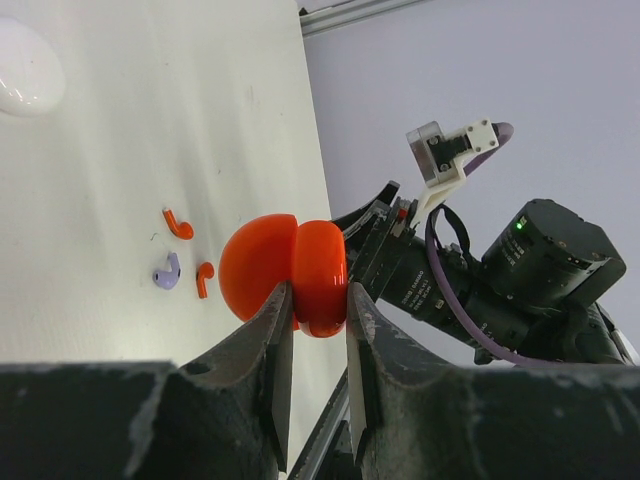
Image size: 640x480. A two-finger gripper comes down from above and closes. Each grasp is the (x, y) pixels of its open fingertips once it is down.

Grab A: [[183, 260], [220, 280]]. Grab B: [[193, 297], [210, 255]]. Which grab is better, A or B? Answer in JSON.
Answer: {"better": "A", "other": "slips"}

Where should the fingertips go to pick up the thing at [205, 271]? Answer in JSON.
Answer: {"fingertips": [[186, 264], [217, 284]]}

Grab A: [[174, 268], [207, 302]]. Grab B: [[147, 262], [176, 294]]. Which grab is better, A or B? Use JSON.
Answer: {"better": "B", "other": "finger_hits_object"}

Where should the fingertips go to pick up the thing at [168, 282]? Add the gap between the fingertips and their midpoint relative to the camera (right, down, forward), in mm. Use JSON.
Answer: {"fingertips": [[154, 242], [174, 309]], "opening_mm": 55, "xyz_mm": [-125, 29, 299]}

